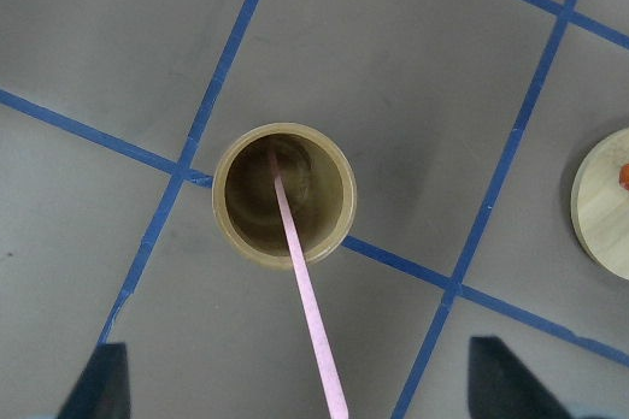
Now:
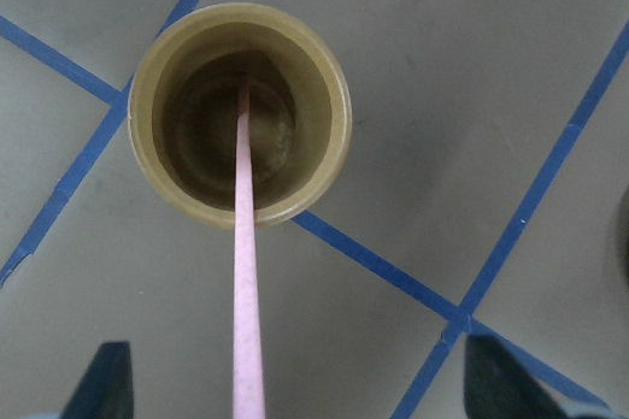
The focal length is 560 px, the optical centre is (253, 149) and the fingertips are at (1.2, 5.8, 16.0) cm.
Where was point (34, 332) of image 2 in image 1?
[144, 349]
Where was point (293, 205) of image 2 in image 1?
[327, 248]
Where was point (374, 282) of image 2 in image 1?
[385, 270]
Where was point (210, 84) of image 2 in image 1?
[244, 151]
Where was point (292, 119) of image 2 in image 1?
[307, 165]
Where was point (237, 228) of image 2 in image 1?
[296, 270]
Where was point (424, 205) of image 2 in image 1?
[415, 208]
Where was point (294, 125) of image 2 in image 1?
[310, 169]
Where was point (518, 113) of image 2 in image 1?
[474, 128]
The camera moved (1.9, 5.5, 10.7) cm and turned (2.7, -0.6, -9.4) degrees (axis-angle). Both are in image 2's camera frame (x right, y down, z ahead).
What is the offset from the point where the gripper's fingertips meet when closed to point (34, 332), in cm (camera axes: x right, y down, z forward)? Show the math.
Match in image 1: (144, 349)
Lens distortion: small
With the camera's turn undone = (144, 349) rotated by (-2.7, 0.6, 9.4) degrees = (114, 358)
Disparity in x = 114 - 34 = 80 px
Pixels from centre = 114 - 253 = -139 px
Depth = (focal length * move right - pixels from centre * move ahead) / disparity = (560 * 1.9 - (-139) * 10.7) / 80 = (1064 - (-1487.3)) / 80 = 2551.3 / 80 = 31.9 cm
Right of the camera = (x - centre x) * depth / focal length = (34 - 253) * 31.9 / 560 = -12.5 cm
Down from the camera = (y - centre y) * depth / focal length = (332 - 149) * 31.9 / 560 = 10.4 cm
Offset = (right, down, depth) - fingertips = (-12.5, 10.4, 31.9) - (1.2, 5.8, 16.0) = (-13.7, 4.6, 15.9) cm
Would closing now pinch that exact spot? no
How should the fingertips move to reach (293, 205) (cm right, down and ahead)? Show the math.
Match in image 1: (327, 248)
Lens distortion: small
With the camera's turn undone = (327, 248) rotated by (-2.7, 0.6, 9.4) degrees = (314, 287)
Disparity in y = 287 - 205 = 82 px
Pixels from centre = 287 - 149 = 138 px
Depth = (focal length * move down - pixels from centre * move ahead) / disparity = (560 * 5.5 - 138 * 10.7) / 82 = (3080 - 1476.6) / 82 = 1603.4 / 82 = 19.6 cm
Right of the camera = (x - centre x) * depth / focal length = (293 - 253) * 19.6 / 560 = 1.4 cm
Down from the camera = (y - centre y) * depth / focal length = (205 - 149) * 19.6 / 560 = 2.0 cm
Offset = (right, down, depth) - fingertips = (1.4, 2.0, 19.6) - (1.2, 5.8, 16.0) = (0.2, -3.8, 3.6) cm
Would closing now pinch that exact spot? no
